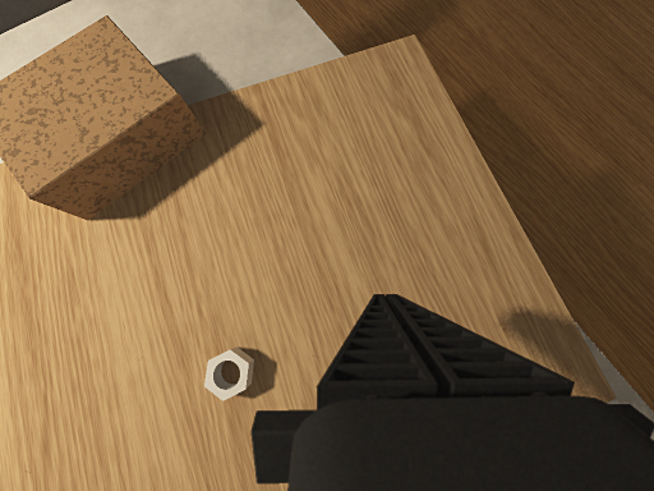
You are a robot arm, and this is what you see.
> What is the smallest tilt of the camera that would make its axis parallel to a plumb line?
roughly 13 degrees
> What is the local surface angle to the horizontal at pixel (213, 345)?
roughly 0 degrees
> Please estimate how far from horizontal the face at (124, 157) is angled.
roughly 90 degrees
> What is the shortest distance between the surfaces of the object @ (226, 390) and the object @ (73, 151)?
roughly 14.1 cm
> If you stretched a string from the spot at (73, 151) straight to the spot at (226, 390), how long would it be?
roughly 17.6 cm
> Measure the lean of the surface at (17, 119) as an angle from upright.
roughly 90 degrees
